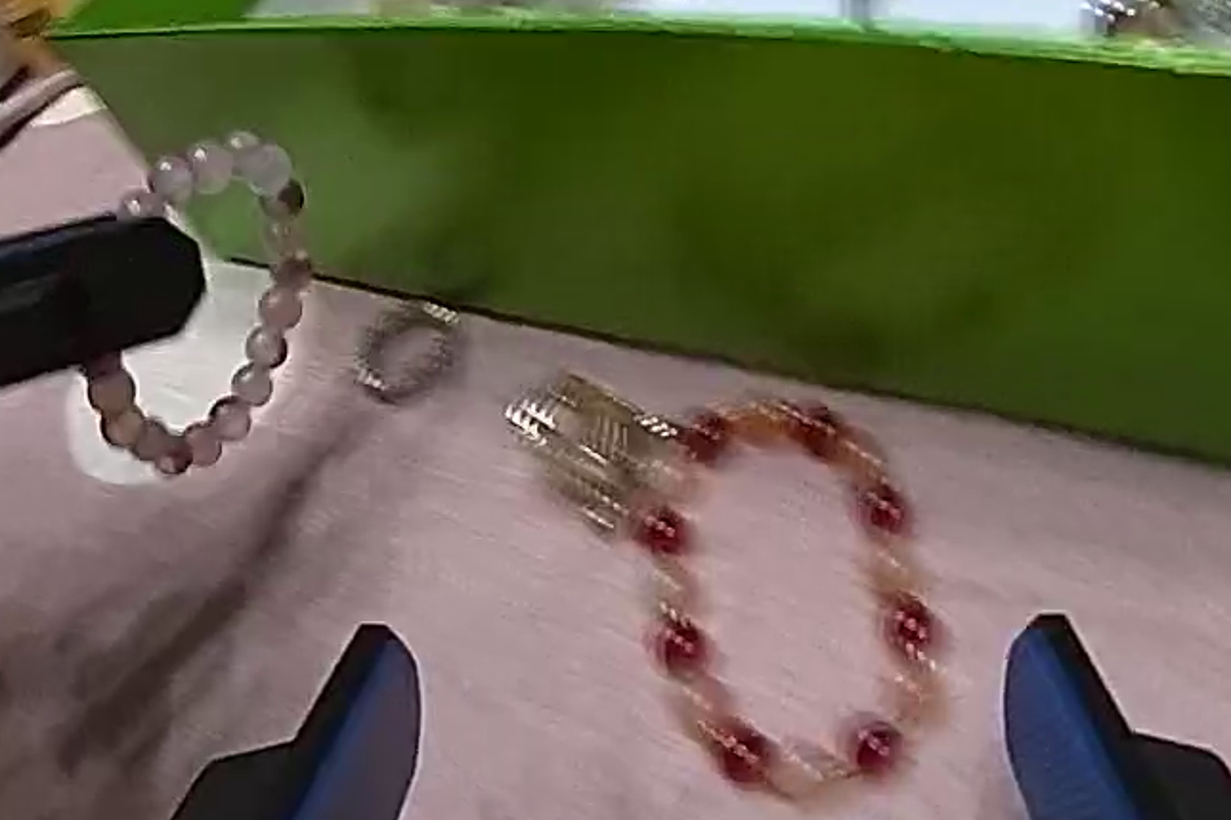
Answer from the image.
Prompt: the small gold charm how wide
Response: 0.019 metres.

